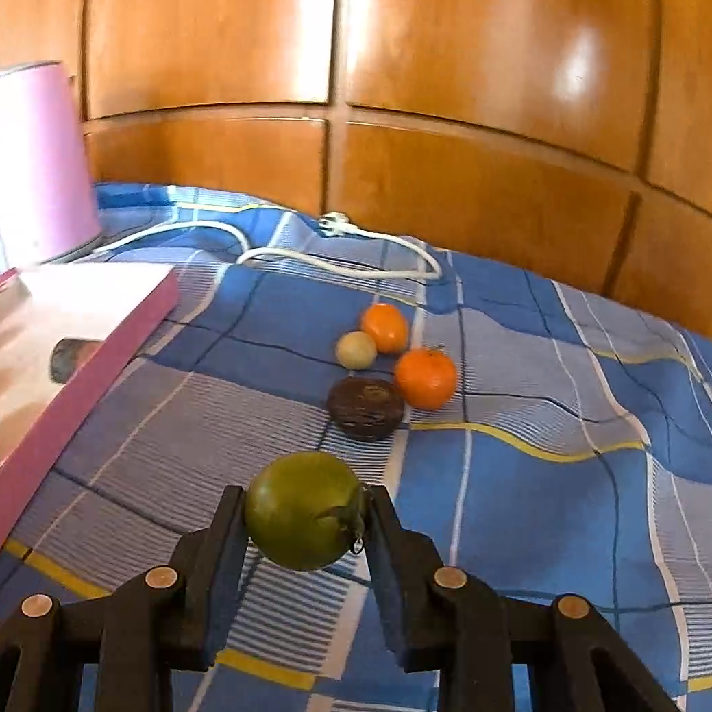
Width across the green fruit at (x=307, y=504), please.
I'd put it at 0.032 metres.
